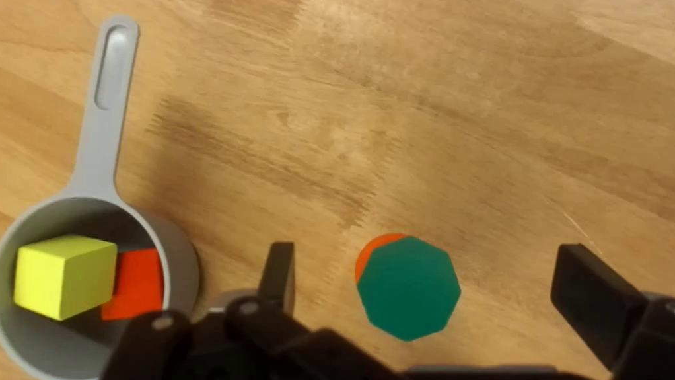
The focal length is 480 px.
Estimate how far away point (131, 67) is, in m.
0.225
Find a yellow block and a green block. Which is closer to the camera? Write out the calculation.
Yellow block: pixel (64, 276), depth ~ 21.6 cm
Green block: pixel (409, 289), depth ~ 18.2 cm
Comparison: 18.2 < 21.6
Closer to the camera: green block
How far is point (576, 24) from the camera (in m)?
0.263
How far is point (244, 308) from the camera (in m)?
0.113
